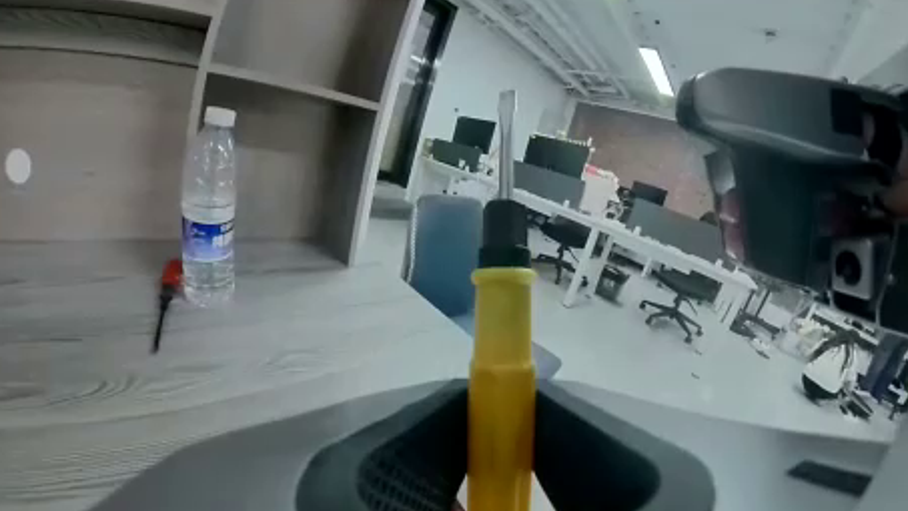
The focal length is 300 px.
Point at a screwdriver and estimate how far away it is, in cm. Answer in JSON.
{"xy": [502, 413], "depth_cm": 8.7}
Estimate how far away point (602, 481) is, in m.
0.061
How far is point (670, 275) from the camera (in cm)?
255.2
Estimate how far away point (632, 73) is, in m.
3.969
